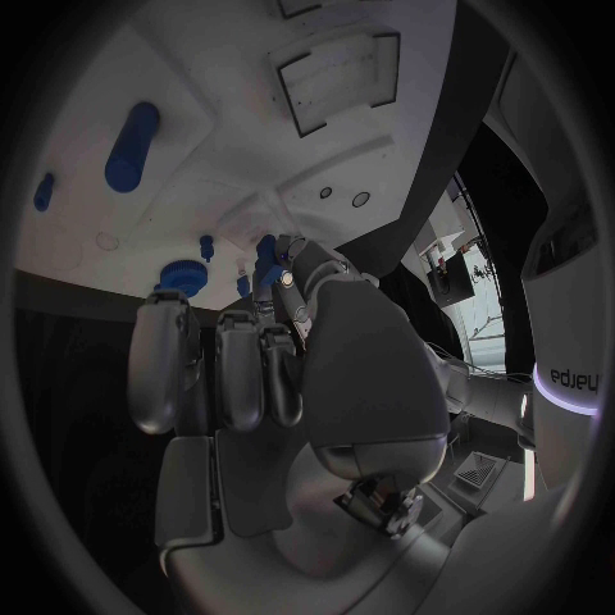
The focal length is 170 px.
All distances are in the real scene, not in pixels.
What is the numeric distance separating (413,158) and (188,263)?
272 mm

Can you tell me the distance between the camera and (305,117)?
7.5cm

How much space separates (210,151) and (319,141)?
8.1cm

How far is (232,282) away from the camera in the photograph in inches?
10.54

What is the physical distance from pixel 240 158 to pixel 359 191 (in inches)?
4.90

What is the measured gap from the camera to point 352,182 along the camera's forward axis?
0.493 feet

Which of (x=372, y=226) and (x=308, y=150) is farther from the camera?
(x=372, y=226)

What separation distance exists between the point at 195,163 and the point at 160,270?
12.9 centimetres

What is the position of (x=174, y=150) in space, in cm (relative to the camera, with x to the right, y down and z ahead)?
(-7.3, -7.1, 6.6)

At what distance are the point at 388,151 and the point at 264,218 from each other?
0.131 meters

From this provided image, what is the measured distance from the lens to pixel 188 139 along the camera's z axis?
0.065 meters

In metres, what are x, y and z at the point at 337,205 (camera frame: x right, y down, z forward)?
(0.039, -0.091, 0.178)

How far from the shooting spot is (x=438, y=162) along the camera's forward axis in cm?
15.2

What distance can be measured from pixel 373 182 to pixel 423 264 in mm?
1751

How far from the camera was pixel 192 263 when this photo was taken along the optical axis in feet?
0.581

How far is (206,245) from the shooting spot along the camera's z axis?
156mm

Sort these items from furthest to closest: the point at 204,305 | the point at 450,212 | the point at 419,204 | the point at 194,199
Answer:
the point at 450,212
the point at 204,305
the point at 419,204
the point at 194,199

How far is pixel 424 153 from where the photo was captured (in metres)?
0.140

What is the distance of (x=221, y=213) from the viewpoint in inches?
5.52

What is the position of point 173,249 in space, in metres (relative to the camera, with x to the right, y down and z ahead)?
(-0.136, -0.049, 0.146)

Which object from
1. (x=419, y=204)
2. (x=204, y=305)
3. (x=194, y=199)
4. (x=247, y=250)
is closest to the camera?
(x=194, y=199)

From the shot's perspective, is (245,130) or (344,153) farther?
(344,153)

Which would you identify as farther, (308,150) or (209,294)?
(209,294)
